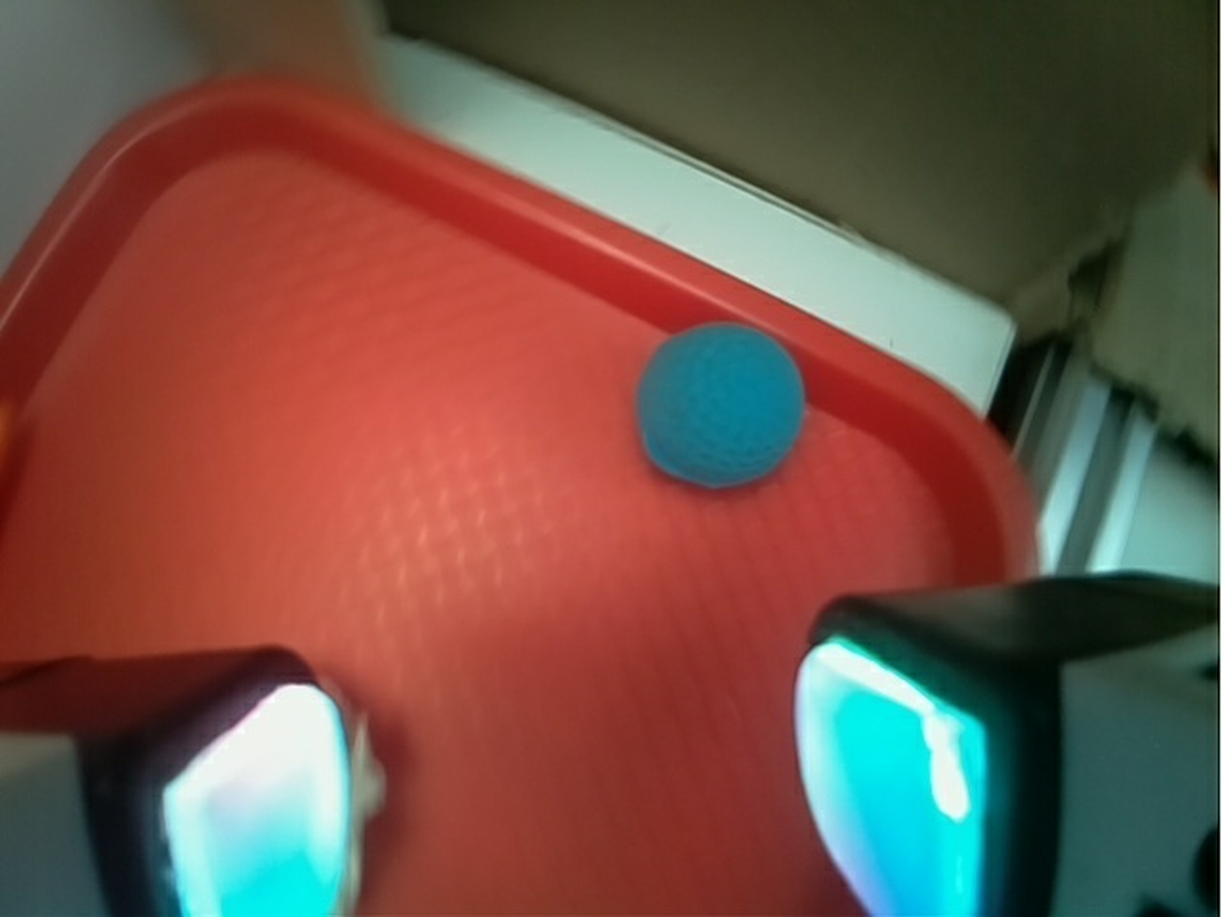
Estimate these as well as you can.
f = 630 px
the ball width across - 4 cm
